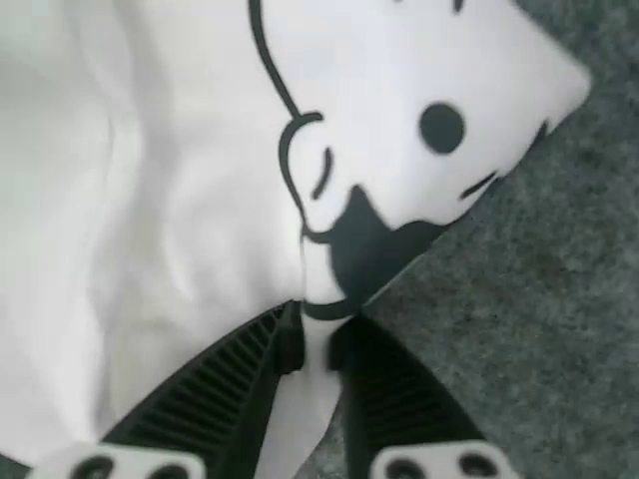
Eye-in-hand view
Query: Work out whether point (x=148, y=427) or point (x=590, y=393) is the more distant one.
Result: Point (x=590, y=393), by depth.
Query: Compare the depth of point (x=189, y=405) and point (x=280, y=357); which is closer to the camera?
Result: Point (x=189, y=405) is in front.
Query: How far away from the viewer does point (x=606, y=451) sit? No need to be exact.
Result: 5 inches.
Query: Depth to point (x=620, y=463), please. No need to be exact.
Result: Maybe 5 inches.
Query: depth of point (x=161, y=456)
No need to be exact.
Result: Depth: 3 inches.
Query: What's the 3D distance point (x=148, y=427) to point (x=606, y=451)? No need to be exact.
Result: 5 inches or so.
